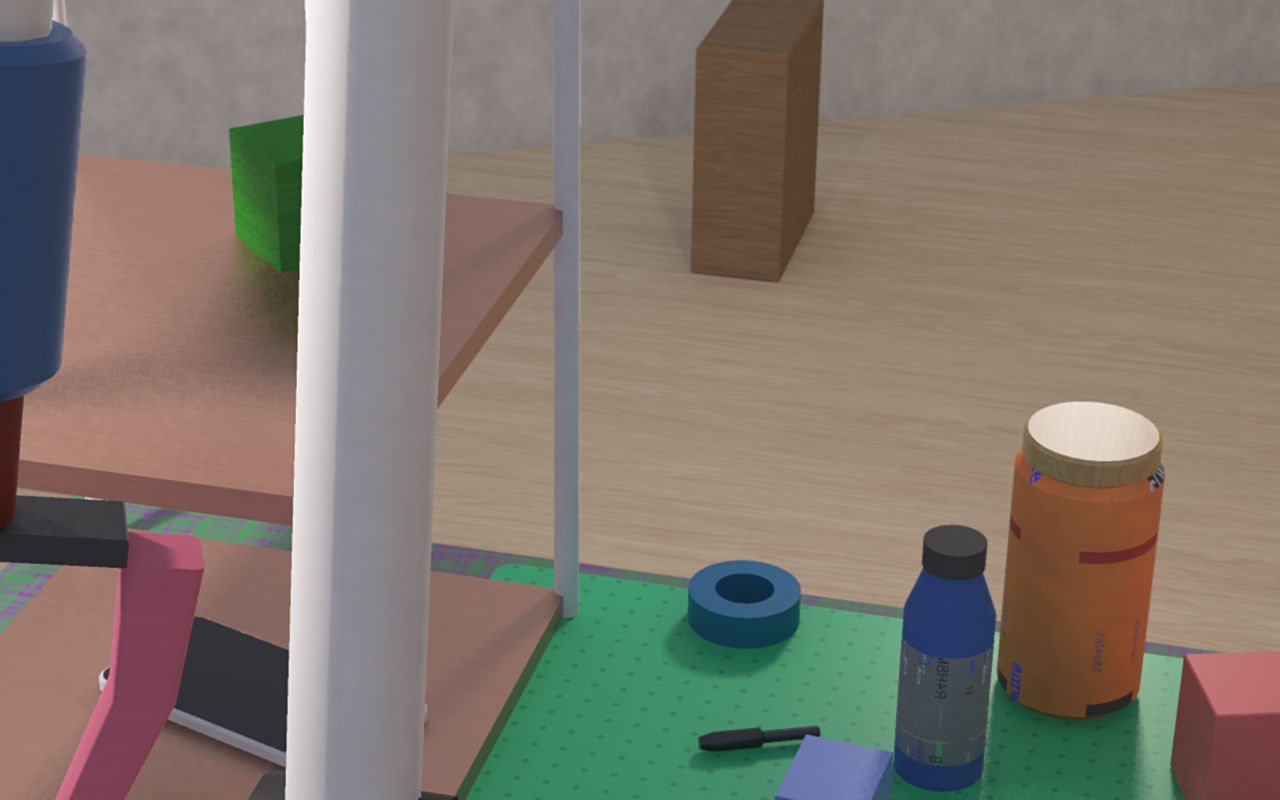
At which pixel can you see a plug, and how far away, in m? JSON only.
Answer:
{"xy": [752, 737], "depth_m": 1.262}

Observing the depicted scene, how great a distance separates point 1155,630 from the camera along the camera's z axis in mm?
3139

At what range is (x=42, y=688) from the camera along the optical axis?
1.28 metres

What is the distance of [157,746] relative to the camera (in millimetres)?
1240

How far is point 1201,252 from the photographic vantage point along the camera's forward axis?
4200 millimetres

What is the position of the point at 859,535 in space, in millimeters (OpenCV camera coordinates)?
(286, 177, 3341)

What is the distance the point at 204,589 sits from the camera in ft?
4.50

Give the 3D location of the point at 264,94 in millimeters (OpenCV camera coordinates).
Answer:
(-647, -527, 4416)

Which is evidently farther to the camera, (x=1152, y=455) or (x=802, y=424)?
(x=802, y=424)

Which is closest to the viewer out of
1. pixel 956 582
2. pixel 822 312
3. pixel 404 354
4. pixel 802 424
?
pixel 404 354

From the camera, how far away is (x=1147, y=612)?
1.28 metres

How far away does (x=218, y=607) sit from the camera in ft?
4.45

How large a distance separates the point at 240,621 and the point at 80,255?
23.2cm

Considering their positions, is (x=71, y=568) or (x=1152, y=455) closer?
(x=1152, y=455)

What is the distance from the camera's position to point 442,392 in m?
1.11

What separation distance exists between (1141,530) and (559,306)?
31.0 cm

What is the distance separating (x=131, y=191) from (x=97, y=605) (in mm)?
227

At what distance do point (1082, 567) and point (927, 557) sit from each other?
97 millimetres
